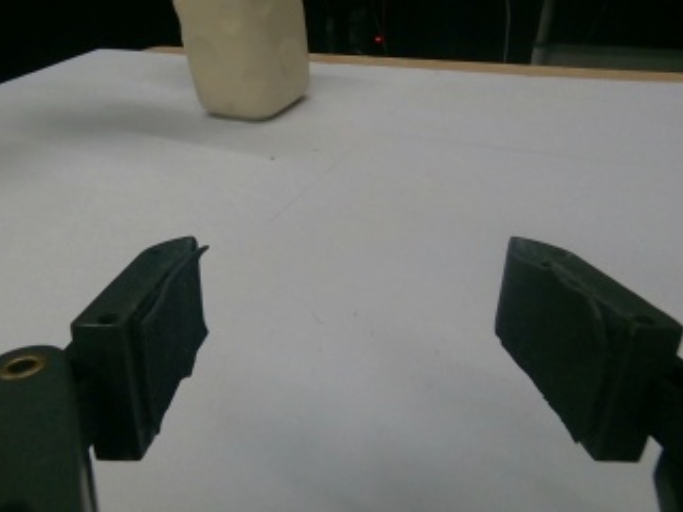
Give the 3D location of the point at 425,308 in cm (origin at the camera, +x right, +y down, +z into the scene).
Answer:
(3.5, 2.2, 19.5)

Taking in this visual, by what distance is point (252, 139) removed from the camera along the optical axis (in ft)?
1.13

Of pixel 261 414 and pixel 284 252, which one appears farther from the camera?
pixel 284 252

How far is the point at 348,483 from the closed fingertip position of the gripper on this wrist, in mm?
68

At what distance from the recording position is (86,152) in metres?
0.35

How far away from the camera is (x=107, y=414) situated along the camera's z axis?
6.8cm

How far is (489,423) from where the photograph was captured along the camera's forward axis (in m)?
0.15

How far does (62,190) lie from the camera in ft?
0.99

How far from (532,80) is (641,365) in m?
0.37

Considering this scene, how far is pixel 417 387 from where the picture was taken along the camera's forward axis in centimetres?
16.5

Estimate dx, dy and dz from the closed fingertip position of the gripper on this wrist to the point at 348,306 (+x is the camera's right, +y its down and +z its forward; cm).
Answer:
(0.1, 1.5, 8.6)

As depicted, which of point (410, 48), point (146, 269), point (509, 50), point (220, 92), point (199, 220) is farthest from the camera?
point (410, 48)

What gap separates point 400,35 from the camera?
1.81m

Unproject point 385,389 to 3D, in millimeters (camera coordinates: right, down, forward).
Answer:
(15, 47, 165)

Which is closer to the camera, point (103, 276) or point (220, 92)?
point (103, 276)

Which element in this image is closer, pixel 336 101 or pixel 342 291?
pixel 342 291

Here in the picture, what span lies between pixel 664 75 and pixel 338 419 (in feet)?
1.39

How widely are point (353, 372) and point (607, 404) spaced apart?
10.4 cm

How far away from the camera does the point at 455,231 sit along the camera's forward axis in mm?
235

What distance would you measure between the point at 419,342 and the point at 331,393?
4.0 cm

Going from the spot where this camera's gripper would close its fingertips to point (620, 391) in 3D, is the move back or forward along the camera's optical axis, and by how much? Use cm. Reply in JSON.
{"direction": "back", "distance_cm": 3.7}

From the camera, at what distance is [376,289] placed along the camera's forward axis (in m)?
0.21

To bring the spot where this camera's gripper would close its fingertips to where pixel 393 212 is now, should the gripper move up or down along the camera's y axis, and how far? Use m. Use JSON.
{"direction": "up", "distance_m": 0.030}

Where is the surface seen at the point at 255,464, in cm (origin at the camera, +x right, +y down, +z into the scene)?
(-2.8, 6.6, 14.5)

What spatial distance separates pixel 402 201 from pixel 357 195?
0.03m

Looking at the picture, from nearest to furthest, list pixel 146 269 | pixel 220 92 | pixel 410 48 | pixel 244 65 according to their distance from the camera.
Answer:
1. pixel 146 269
2. pixel 244 65
3. pixel 220 92
4. pixel 410 48
